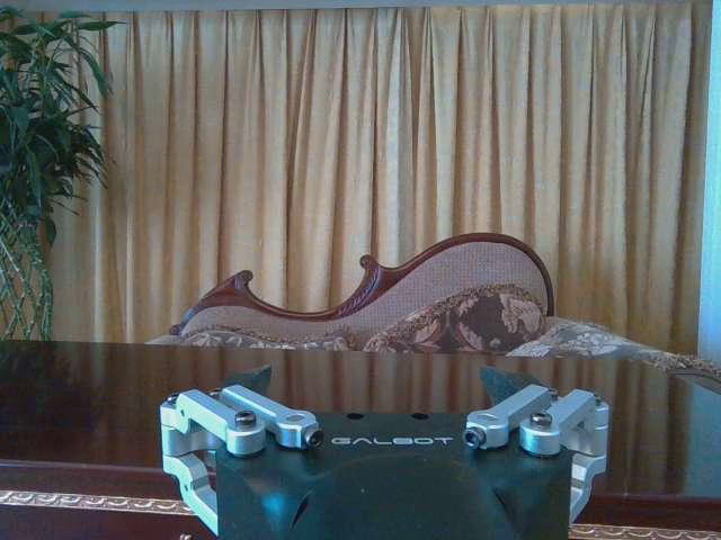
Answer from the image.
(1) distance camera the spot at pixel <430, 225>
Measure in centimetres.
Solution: 246 cm
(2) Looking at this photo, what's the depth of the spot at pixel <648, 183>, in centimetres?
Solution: 239 cm
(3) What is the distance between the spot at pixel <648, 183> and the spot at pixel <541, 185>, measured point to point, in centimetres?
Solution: 59 cm
